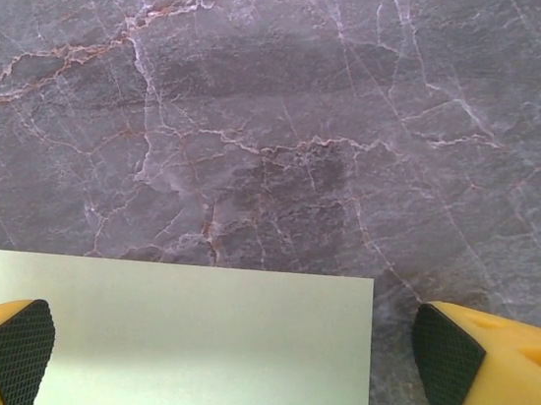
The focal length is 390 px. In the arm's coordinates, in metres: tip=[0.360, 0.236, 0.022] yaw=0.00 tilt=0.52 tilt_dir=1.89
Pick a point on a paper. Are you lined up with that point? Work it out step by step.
Paper: pixel (157, 337)
Spot straight below the gripper: (236, 310)
Error right in the image ≈ -0.021 m
Error up in the image ≈ -0.008 m
Image right, in the arm's axes = (cos(yaw), sin(yaw)) = (cos(0.00), sin(0.00)) = (1.000, 0.000)
Image up, in the arm's axes = (-sin(yaw), cos(yaw)) = (0.000, 1.000)
Move = error right × image right + error up × image up = -0.021 × (1.000, 0.000) + (-0.008) × (0.000, 1.000) = (-0.021, -0.008) m
Target = tip + move = (0.360, 0.236) + (-0.021, -0.008) = (0.339, 0.228) m
Distance to move = √((-0.021)² + (-0.008)²) = 0.022 m
Lined up (within 0.02 m)? 0.022 ≥ 0.02, so no
